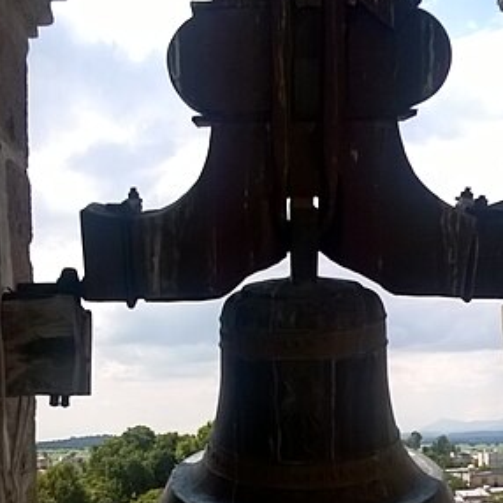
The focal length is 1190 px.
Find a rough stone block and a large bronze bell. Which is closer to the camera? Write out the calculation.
Rough stone block: pixel (18, 222), depth ≈ 412.5 cm
Large bronze bell: pixel (305, 437), depth ≈ 319.2 cm
Compare the depths: 319.2 < 412.5
Closer: large bronze bell
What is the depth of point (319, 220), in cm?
321.6
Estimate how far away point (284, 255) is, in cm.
329.1
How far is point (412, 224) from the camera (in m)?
3.188
